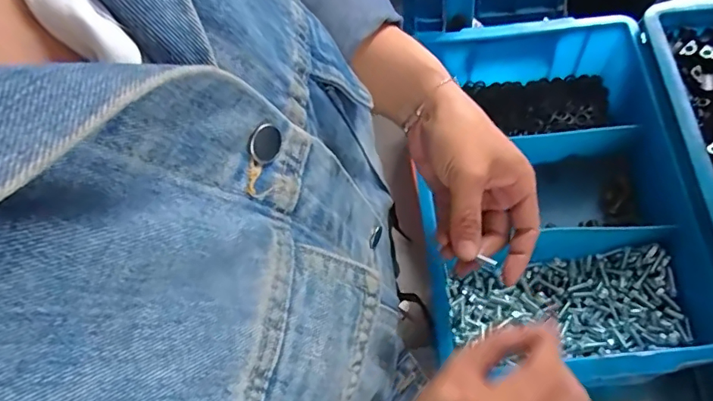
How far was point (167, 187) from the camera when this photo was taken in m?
0.185

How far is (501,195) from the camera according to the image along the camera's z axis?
1.231ft

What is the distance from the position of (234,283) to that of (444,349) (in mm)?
249

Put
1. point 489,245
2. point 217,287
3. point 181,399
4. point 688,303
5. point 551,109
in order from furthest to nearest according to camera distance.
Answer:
point 551,109
point 688,303
point 489,245
point 217,287
point 181,399

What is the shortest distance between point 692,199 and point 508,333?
247 mm

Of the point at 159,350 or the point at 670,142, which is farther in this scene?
the point at 670,142

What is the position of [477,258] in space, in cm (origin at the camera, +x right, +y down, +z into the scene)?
(8.6, 4.1, 36.4)

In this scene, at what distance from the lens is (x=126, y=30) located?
0.594 feet

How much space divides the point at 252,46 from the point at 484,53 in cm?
38.2

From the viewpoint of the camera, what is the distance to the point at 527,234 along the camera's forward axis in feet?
1.221

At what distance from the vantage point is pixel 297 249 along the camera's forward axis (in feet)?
0.731

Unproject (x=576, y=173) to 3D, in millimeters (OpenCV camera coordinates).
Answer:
(240, -29, 551)

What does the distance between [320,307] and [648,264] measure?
0.381m

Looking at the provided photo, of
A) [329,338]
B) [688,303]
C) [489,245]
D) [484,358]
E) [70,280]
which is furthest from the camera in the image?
[688,303]

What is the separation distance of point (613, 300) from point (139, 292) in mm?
444

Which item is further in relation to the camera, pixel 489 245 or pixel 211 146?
pixel 489 245

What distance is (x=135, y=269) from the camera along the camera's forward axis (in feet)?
0.549

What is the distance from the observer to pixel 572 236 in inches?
18.47

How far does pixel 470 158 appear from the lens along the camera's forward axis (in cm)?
34.3

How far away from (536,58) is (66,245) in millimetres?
527

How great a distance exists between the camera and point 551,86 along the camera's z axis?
1.898 feet

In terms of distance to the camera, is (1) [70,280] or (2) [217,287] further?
(2) [217,287]

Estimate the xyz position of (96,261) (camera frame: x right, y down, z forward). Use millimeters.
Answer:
(-73, 17, 156)
